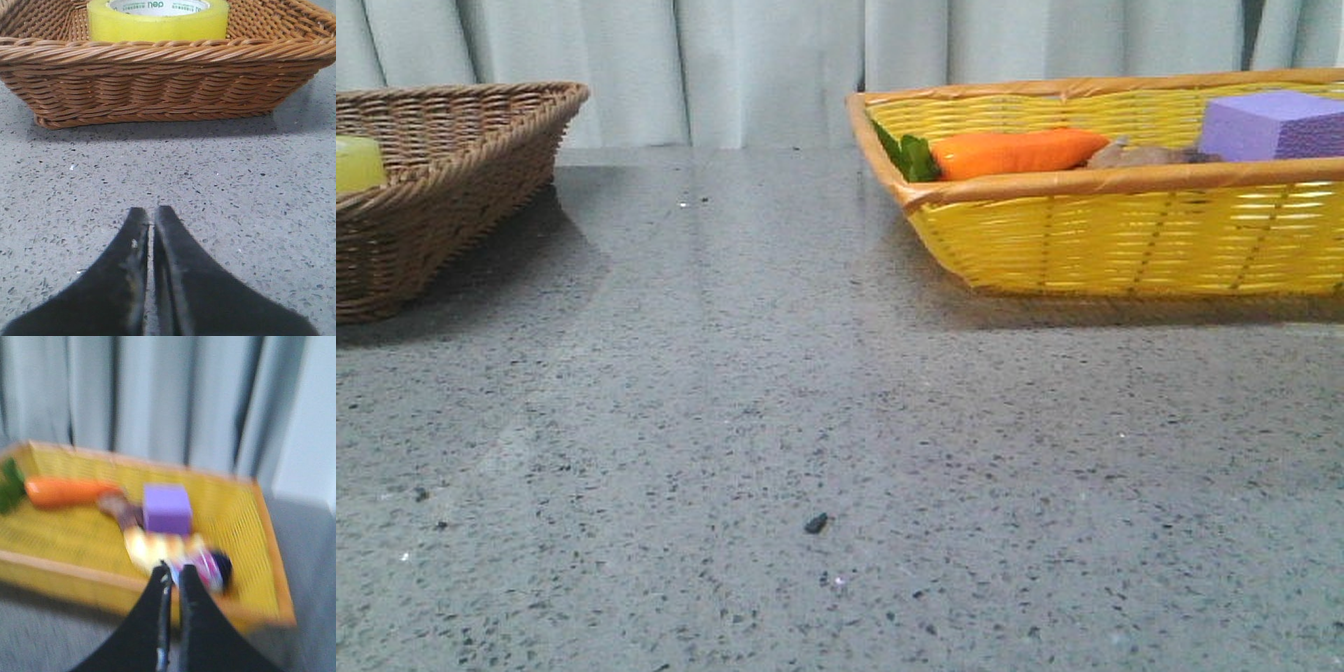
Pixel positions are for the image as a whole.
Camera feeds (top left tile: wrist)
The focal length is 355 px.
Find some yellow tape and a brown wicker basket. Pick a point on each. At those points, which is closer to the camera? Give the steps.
Yellow tape: pixel (157, 19), depth ≈ 23.9 cm
Brown wicker basket: pixel (157, 69), depth ≈ 20.4 cm
Compare the depths: 20.4 < 23.9
Answer: brown wicker basket
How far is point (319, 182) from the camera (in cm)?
20.6
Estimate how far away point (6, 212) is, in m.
0.184
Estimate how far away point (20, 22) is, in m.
0.287
